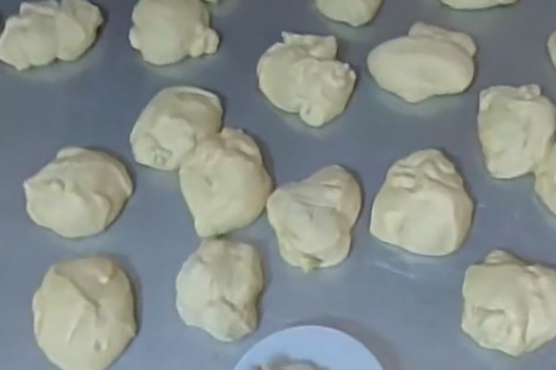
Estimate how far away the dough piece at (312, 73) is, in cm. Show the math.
Endpoints: (257, 79), (355, 79)
True span: about 10.7 cm
Apparent span = 355 - 257 = 98 px
Focal length: about 710 px
Depth = focal length * true span / apparent span = 710 * 10.7 / 98 = 77.5 cm
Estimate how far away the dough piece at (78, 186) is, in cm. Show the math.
Endpoints: (24, 191), (132, 191)
True span: about 11.0 cm
Apparent span = 132 - 24 = 108 px
Depth = focal length * true span / apparent span = 710 * 11.0 / 108 = 72.3 cm
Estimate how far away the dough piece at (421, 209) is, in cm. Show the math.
Endpoints: (426, 149), (426, 255)
True span: about 10.3 cm
Apparent span = 255 - 149 = 106 px
Depth = focal length * true span / apparent span = 710 * 10.3 / 106 = 69.0 cm
